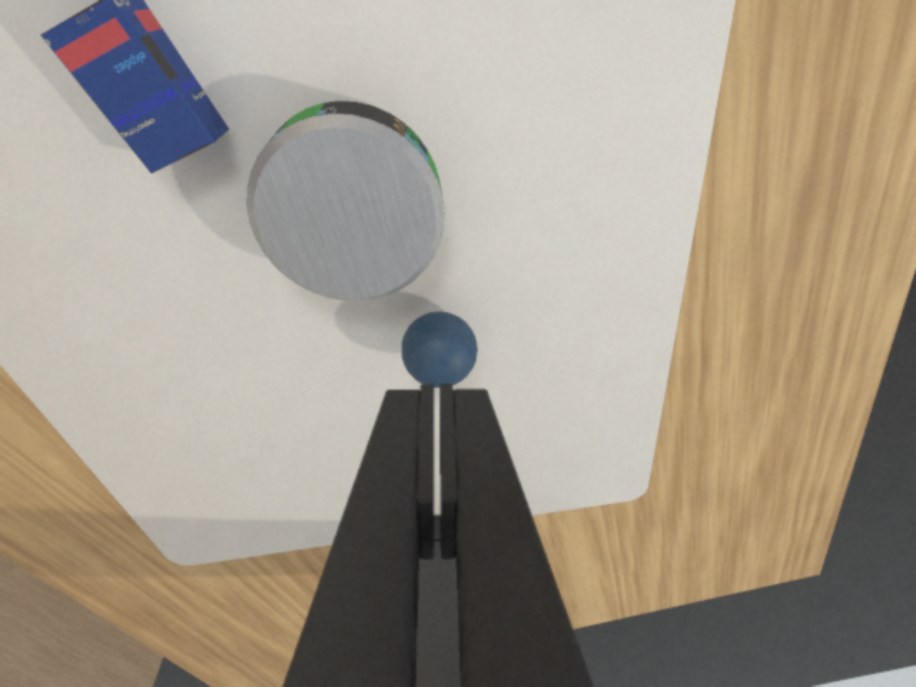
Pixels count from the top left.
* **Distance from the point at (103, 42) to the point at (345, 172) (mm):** 94
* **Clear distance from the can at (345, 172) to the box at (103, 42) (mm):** 17
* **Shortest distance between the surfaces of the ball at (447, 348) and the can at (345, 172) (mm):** 27
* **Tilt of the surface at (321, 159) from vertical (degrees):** 90
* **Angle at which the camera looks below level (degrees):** 53
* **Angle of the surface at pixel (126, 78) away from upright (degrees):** 90
